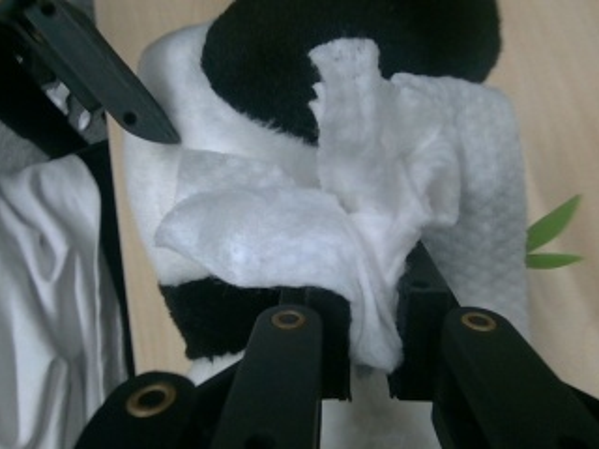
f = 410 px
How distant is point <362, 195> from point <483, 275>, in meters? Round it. 0.04
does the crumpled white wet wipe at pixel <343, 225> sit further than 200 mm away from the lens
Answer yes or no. No.
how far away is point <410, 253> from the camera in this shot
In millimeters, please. 88
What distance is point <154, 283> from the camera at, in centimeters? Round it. 25
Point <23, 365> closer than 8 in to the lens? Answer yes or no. No.
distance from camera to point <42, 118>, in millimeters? 480
